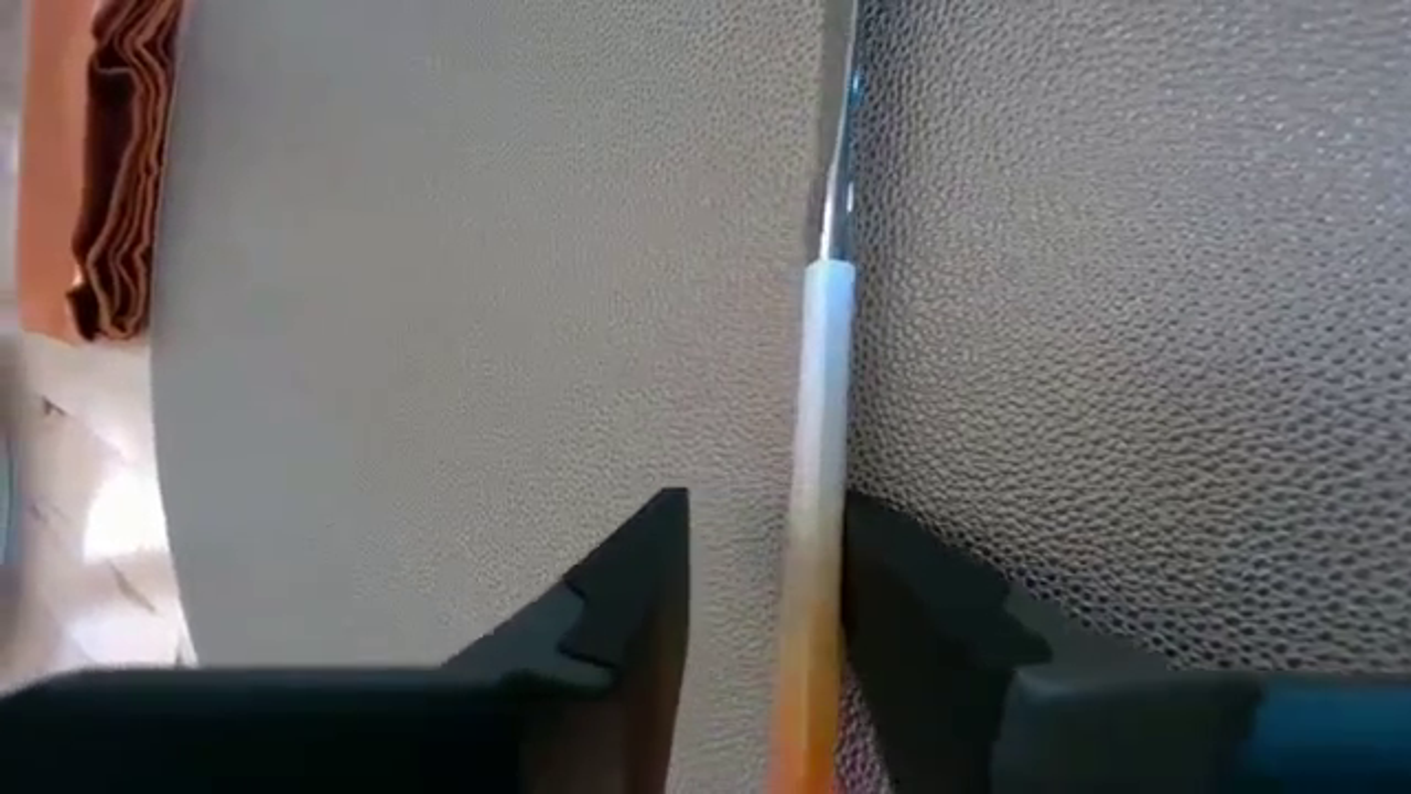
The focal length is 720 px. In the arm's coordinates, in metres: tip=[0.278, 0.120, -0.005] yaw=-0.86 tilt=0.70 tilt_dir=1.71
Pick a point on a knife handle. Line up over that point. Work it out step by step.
Knife handle: pixel (810, 554)
Where the gripper would land: (797, 510)
Error right in the picture ~ 0.009 m
Error up in the picture ~ -0.003 m
Picture right, in the arm's axes = (cos(yaw), sin(yaw)) = (cos(-0.86), sin(-0.86)) = (0.652, -0.758)
Picture up, in the arm's axes = (-sin(yaw), cos(yaw)) = (0.758, 0.652)
Move = error right * picture right + error up * picture up = 0.009 * (0.652, -0.758) + (-0.003) * (0.758, 0.652) = (0.004, -0.009) m
Goal = tip + move = (0.278, 0.120) + (0.004, -0.009) = (0.282, 0.111) m
Distance to move = sqrt(0.004**2 + (-0.009)**2) = 0.010 m
Lined up to begin with (within 0.02 m)? 0.010 < 0.02, so yes
